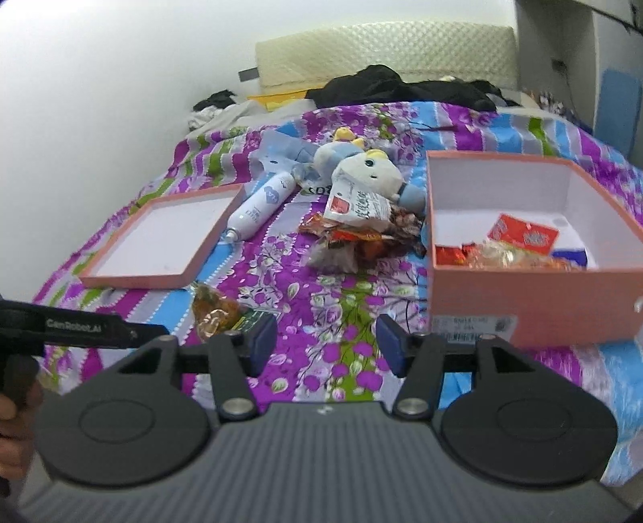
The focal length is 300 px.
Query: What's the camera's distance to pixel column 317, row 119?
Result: 78.3 centimetres
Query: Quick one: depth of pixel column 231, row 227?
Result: 53.2 centimetres
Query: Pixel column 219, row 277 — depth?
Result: 47.3 centimetres
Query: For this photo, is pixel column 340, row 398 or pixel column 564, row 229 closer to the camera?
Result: pixel column 340, row 398
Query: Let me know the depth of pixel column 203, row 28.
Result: 173.2 centimetres
